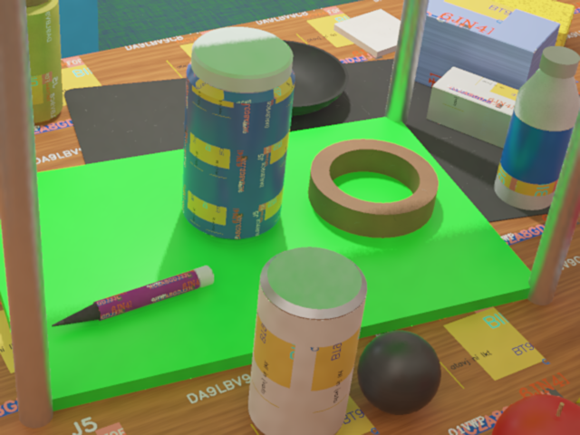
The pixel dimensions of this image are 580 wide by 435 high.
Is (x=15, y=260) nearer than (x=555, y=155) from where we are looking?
Yes

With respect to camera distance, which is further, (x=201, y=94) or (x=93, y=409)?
(x=201, y=94)

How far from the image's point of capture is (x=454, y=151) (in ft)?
3.308

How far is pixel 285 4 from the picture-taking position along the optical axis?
2.815m

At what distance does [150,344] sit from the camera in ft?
2.498

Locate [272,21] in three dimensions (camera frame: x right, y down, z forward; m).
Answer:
(-0.019, -0.212, 1.181)

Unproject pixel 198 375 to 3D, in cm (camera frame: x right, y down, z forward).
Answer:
(-6.4, 11.0, 75.7)

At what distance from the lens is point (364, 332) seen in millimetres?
800

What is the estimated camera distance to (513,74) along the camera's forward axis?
1.039 metres

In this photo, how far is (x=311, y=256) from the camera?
0.682 m

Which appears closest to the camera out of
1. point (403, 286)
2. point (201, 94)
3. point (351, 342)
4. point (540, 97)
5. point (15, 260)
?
point (15, 260)

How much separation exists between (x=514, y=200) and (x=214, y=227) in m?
0.272

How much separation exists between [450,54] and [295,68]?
153mm

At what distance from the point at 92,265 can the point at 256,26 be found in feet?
1.429

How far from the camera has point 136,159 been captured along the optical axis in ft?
3.064

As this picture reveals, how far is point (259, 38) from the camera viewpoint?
2.662 ft

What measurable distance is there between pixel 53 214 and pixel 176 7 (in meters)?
1.955
